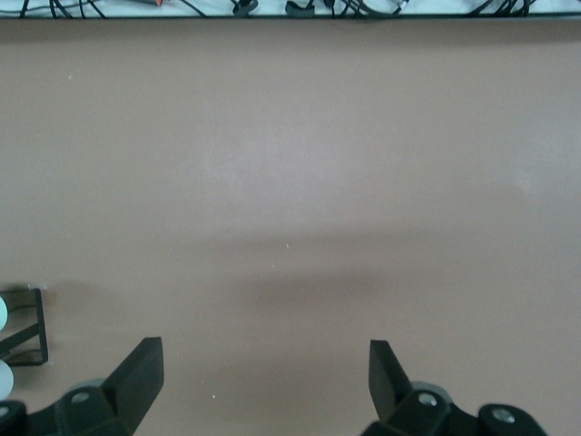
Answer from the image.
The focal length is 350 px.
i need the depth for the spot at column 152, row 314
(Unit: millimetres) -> About 603 millimetres.
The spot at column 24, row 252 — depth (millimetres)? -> 590 millimetres from the camera.
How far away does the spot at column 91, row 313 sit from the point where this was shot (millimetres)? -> Close to 601 millimetres.
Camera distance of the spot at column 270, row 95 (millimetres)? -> The depth is 578 millimetres.
